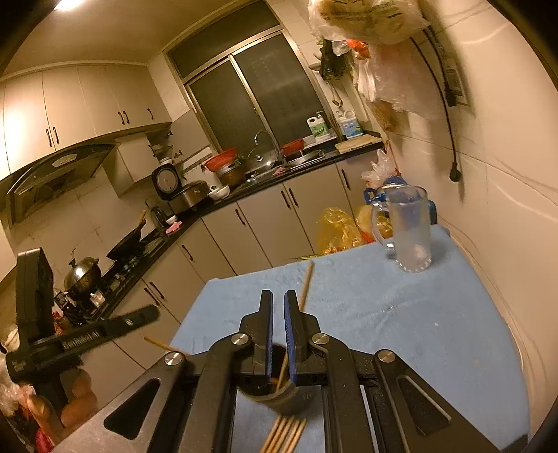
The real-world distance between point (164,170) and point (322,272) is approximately 169.3 centimetres.
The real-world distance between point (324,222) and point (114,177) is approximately 167.8 centimetres.
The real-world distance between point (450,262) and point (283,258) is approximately 142.5 centimetres.
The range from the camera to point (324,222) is 74.4 centimetres.
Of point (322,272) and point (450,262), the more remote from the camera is point (322,272).
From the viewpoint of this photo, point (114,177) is 134.8 centimetres away.
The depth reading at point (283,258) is 171.1 centimetres.
